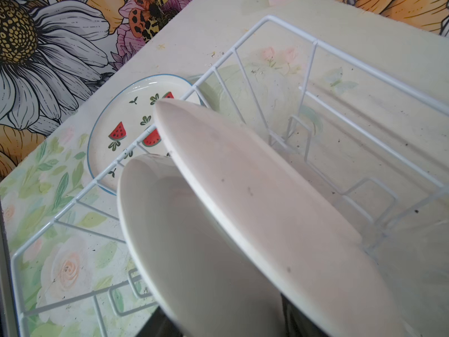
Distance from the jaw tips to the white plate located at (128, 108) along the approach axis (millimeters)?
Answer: 295 millimeters.
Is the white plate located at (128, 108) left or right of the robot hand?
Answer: Left.
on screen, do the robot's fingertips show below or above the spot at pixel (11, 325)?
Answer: Above.
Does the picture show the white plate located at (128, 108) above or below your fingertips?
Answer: Above.
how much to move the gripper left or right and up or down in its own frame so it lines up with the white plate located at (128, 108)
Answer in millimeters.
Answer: Left by 185 millimeters, up by 41 millimeters.
